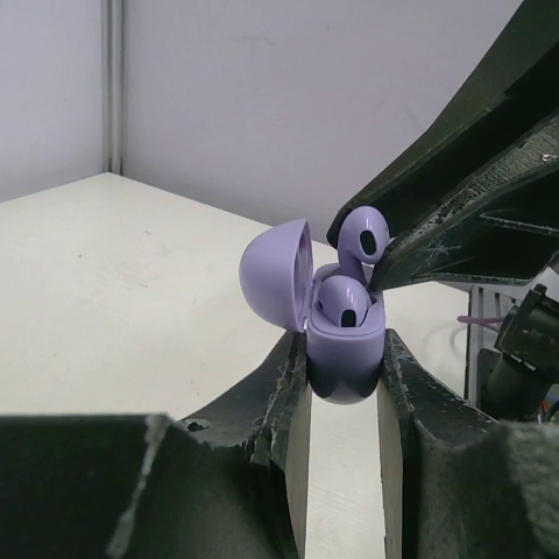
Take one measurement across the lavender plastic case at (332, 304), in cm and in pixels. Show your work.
True size ~ 3.6 cm
Opposite edges: (247, 301), (383, 306)
Size in pixels = sqrt((383 - 247)**2 + (306 - 301)**2) = 136 px
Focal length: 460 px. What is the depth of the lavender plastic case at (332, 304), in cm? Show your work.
Distance = focal length * true size / size in pixels = 460 * 3.6 / 136 = 12.2 cm
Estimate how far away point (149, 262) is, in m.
0.62
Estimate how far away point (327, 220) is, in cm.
83.1
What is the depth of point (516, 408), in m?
0.50
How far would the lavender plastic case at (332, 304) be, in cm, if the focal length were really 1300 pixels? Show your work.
Distance = focal length * true size / size in pixels = 1300 * 3.6 / 136 = 34.4 cm
